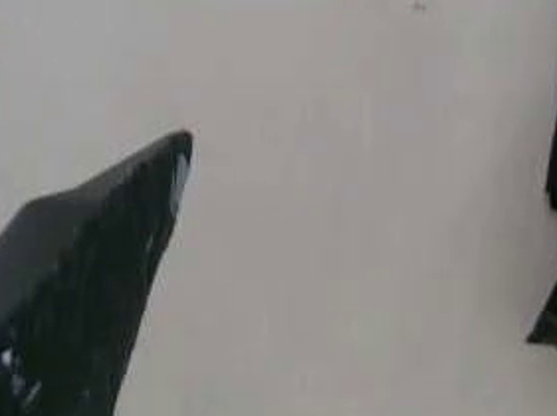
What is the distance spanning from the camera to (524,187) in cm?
40.7

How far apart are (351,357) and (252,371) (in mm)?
68

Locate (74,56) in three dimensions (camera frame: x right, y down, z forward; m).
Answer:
(-0.128, -0.074, 0.436)

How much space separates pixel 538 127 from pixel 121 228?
1.165 ft

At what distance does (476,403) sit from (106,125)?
0.29 meters

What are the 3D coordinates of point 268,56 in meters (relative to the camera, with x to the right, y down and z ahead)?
(-0.005, -0.074, 0.419)

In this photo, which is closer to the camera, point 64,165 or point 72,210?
point 72,210

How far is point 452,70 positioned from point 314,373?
181mm

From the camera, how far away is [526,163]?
1.327 ft

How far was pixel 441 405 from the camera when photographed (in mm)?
438

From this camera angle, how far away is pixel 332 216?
16.91 inches

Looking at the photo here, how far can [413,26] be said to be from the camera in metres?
0.40

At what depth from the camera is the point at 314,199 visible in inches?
16.90

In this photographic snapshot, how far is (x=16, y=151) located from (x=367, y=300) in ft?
0.79

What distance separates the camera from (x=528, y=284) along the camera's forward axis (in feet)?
1.36

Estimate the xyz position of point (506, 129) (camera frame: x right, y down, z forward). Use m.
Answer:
(0.150, -0.038, 0.403)

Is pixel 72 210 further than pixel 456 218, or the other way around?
pixel 456 218

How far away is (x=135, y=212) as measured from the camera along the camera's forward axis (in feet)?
0.36

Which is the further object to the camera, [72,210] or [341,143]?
[341,143]

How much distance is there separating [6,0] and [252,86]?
0.16 meters

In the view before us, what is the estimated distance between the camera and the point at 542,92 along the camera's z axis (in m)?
0.40
